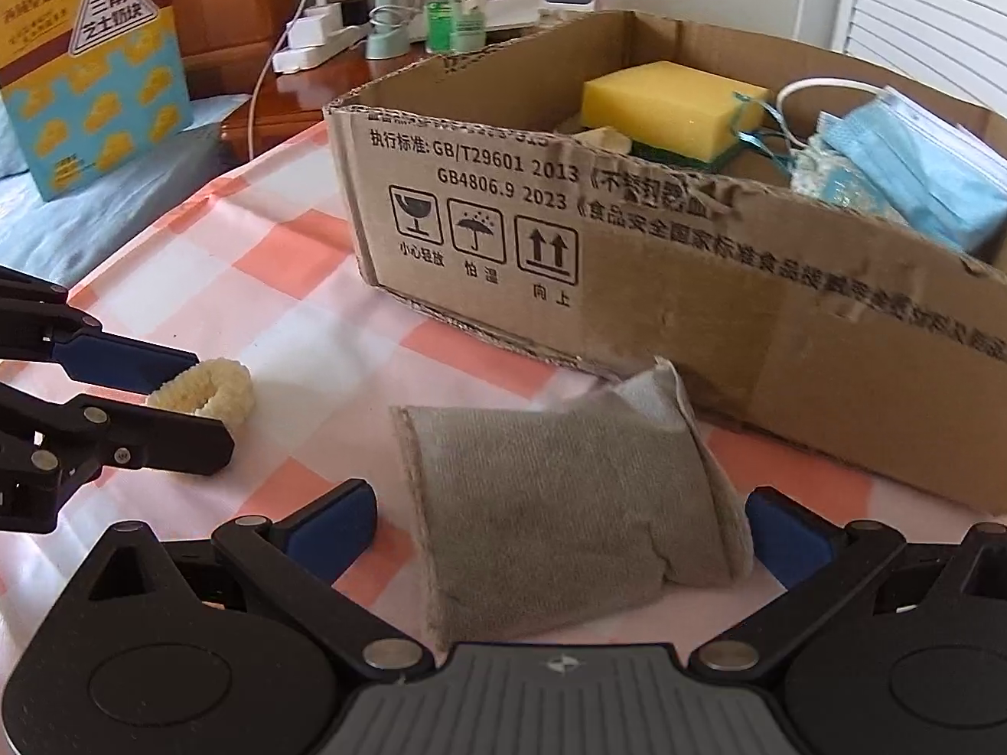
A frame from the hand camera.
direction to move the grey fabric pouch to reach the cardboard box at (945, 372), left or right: right
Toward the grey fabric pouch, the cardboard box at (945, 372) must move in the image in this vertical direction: down.
